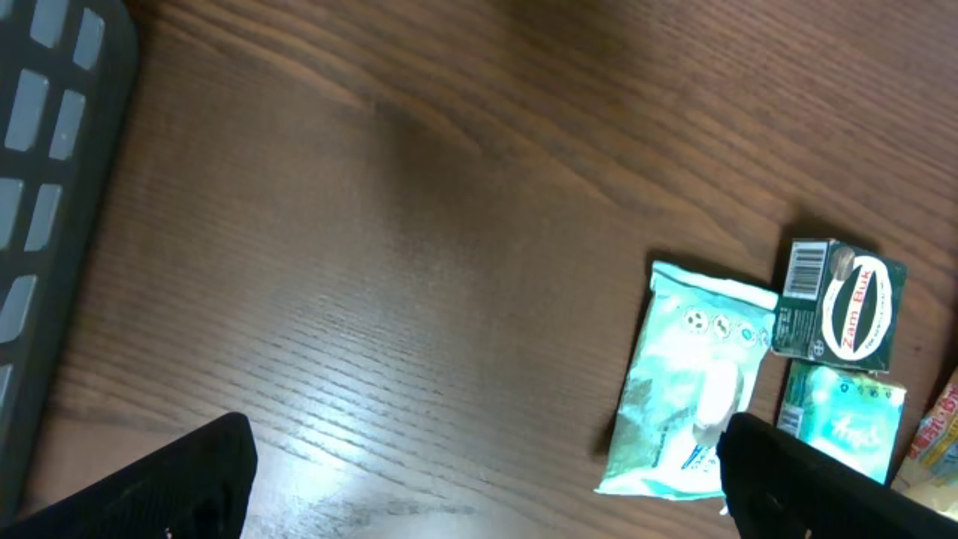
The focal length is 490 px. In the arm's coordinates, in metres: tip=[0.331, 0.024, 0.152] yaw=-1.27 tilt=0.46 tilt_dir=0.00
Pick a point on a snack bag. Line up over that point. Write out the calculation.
Snack bag: at (843, 406)
Where the gripper would land: (435, 329)
Offset right in the picture ≈ 0.213 m
Offset up in the picture ≈ -0.038 m
Picture right, in the arm's axes = (cos(yaw), sin(yaw)) = (cos(-1.27), sin(-1.27)) = (0.296, -0.955)
Picture up, in the arm's axes = (-sin(yaw), cos(yaw)) = (0.955, 0.296)
Move = offset right × picture right + offset up × picture up = 0.213 × (0.296, -0.955) + (-0.038) × (0.955, 0.296) = (0.027, -0.215) m
Target = tip + move = (0.331, 0.024) + (0.027, -0.215) = (0.358, -0.191) m
Distance to move = √(0.027² + (-0.215)²) = 0.217 m
Lined up to begin with (within 0.02 m)? 0.217 ≥ 0.02, so no
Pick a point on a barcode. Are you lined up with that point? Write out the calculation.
Barcode: at (806, 264)
Where the gripper would land: (435, 329)
Offset right in the picture ≈ 0.197 m
Offset up in the picture ≈ 0.037 m
Picture right, in the arm's axes = (cos(yaw), sin(yaw)) = (cos(-1.27), sin(-1.27)) = (0.296, -0.955)
Picture up, in the arm's axes = (-sin(yaw), cos(yaw)) = (0.955, 0.296)
Move = offset right × picture right + offset up × picture up = 0.197 × (0.296, -0.955) + 0.037 × (0.955, 0.296) = (0.094, -0.177) m
Target = tip + move = (0.331, 0.024) + (0.094, -0.177) = (0.425, -0.153) m
Distance to move = √(0.094² + (-0.177)²) = 0.200 m
Lined up (within 0.02 m)? 0.200 ≥ 0.02, so no
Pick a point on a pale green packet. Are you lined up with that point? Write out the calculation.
Pale green packet: at (710, 319)
Where the gripper would land: (435, 329)
Offset right in the picture ≈ 0.137 m
Offset up in the picture ≈ 0.009 m
Picture right, in the arm's axes = (cos(yaw), sin(yaw)) = (cos(-1.27), sin(-1.27)) = (0.296, -0.955)
Picture up, in the arm's axes = (-sin(yaw), cos(yaw)) = (0.955, 0.296)
Move = offset right × picture right + offset up × picture up = 0.137 × (0.296, -0.955) + 0.009 × (0.955, 0.296) = (0.049, -0.128) m
Target = tip + move = (0.331, 0.024) + (0.049, -0.128) = (0.380, -0.104) m
Distance to move = √(0.049² + (-0.128)²) = 0.137 m
Lined up (within 0.02 m)? 0.137 ≥ 0.02, so no
